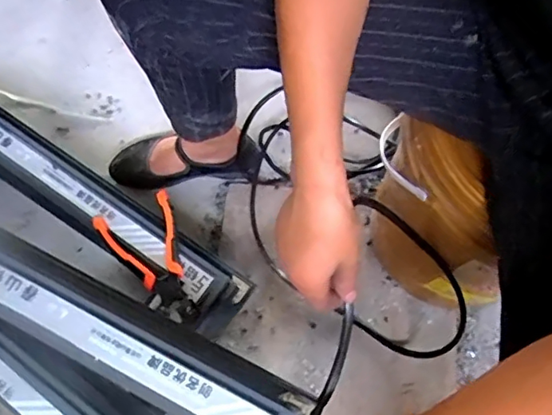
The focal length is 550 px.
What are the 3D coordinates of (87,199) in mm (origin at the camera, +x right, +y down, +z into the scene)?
(-232, -9, 682)

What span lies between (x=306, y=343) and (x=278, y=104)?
0.402 meters

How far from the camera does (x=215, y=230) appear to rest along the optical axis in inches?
36.59

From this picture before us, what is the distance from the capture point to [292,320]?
0.857m

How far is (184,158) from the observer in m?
0.891

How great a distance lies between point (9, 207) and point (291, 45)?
0.663m

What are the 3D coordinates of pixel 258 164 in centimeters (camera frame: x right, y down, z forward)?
(-2.8, -7.1, 91.0)

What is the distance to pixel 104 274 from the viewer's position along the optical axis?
91.2 centimetres

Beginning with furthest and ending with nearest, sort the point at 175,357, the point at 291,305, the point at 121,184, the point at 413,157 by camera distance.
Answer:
the point at 121,184 → the point at 291,305 → the point at 413,157 → the point at 175,357

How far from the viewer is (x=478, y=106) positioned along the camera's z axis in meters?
0.504

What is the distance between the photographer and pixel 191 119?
0.722 meters

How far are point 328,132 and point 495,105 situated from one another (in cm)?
17.1

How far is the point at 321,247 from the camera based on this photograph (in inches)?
17.86

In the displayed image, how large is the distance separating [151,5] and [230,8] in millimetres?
70

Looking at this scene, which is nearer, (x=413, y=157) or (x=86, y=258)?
(x=413, y=157)

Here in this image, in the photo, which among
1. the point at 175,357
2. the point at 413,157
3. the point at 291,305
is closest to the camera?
the point at 175,357

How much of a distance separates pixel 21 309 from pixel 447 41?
0.439 metres

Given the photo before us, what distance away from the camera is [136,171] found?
2.992 feet

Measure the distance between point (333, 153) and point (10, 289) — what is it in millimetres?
308

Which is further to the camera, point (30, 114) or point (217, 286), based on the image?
point (30, 114)

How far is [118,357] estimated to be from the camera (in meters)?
0.470

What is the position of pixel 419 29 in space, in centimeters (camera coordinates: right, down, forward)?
(12.5, -15.6, 48.6)
